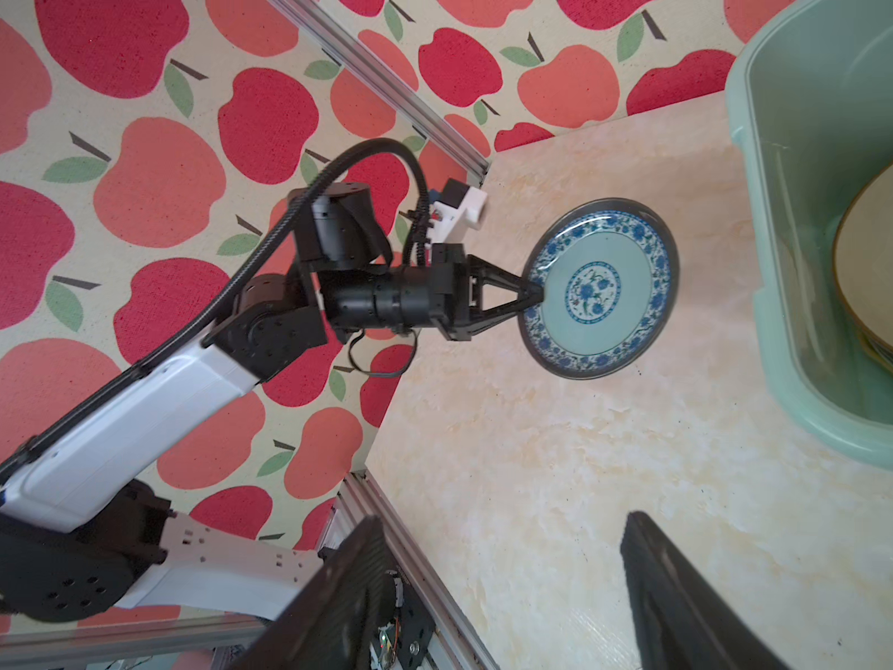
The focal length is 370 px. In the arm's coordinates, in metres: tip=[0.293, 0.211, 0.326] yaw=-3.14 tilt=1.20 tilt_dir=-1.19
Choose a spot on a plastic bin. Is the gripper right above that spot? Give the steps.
Plastic bin: at (802, 348)
Spot straight below the gripper: (780, 564)
Offset right in the picture ≈ 0.072 m
Offset up in the picture ≈ 0.075 m
Picture right, in the arm's axes = (cos(yaw), sin(yaw)) = (cos(-3.14), sin(-3.14)) = (-1.000, -0.002)
Picture up, in the arm's axes = (-sin(yaw), cos(yaw)) = (0.002, -1.000)
Move = offset right * picture right + offset up * picture up = 0.072 * (-1.000, -0.002) + 0.075 * (0.002, -1.000) = (-0.072, -0.075) m
Target = tip + move = (0.293, 0.211) + (-0.072, -0.075) = (0.221, 0.136) m
Distance to move = sqrt((-0.072)^2 + (-0.075)^2) = 0.104 m
Lined up (within 0.02 m)? 0.104 >= 0.02, so no
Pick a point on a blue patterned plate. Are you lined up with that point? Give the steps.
Blue patterned plate: at (599, 290)
Spot straight below the gripper: (780, 564)
Offset right in the picture ≈ -0.046 m
Offset up in the picture ≈ 0.199 m
Picture right, in the arm's axes = (cos(yaw), sin(yaw)) = (cos(-3.14), sin(-3.14)) = (-1.000, -0.002)
Picture up, in the arm's axes = (-sin(yaw), cos(yaw)) = (0.002, -1.000)
Move = offset right * picture right + offset up * picture up = -0.046 * (-1.000, -0.002) + 0.199 * (0.002, -1.000) = (0.046, -0.199) m
Target = tip + move = (0.293, 0.211) + (0.046, -0.199) = (0.339, 0.012) m
Distance to move = sqrt(0.046^2 + (-0.199)^2) = 0.204 m
Lined up (within 0.02 m)? 0.204 >= 0.02, so no
